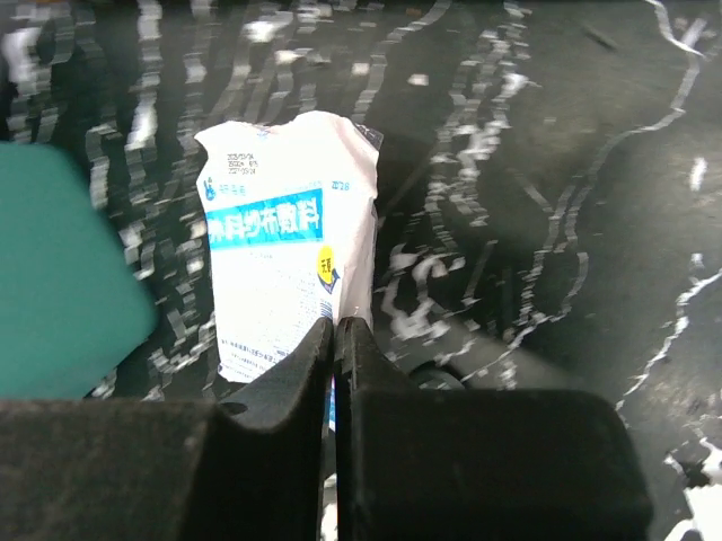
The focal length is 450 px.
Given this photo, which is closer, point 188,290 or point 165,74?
point 165,74

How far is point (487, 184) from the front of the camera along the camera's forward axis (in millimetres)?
171

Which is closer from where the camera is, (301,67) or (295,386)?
(295,386)

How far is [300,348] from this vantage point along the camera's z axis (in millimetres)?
110

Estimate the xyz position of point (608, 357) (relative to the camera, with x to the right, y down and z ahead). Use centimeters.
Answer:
(9.2, 3.1, 16.4)

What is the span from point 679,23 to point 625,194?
0.053 meters

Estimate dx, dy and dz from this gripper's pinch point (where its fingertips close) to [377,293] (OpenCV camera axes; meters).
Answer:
(0.015, -0.008, 0.055)

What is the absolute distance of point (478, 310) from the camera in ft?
0.603

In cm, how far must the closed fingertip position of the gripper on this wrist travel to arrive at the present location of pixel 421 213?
6.5

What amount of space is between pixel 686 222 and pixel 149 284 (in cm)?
27.8

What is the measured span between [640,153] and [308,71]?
136 millimetres

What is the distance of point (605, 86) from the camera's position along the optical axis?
147 millimetres

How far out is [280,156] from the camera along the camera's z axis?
150 mm

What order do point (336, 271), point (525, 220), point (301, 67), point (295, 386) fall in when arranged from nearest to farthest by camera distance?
1. point (295, 386)
2. point (336, 271)
3. point (525, 220)
4. point (301, 67)

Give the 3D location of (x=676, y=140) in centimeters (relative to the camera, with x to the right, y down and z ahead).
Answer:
(10.1, -4.3, 14.1)

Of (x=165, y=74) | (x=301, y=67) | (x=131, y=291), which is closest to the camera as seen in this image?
(x=301, y=67)

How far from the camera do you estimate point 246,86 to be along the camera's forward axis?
0.700 ft

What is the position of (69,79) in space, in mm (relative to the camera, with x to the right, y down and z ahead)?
(-183, -122, 274)

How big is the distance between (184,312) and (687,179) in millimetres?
255

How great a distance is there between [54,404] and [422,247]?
0.165 metres

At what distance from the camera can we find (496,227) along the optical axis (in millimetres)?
173

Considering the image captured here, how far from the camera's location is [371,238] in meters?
0.136

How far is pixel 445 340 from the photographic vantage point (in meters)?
0.194

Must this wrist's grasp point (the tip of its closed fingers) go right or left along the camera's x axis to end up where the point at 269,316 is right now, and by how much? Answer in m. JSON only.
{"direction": "left", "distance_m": 0.028}

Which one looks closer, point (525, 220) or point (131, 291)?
point (525, 220)

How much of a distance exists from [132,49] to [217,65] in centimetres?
6.4

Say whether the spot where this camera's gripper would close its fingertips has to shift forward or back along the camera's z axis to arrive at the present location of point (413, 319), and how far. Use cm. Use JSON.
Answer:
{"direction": "forward", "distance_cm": 4.9}
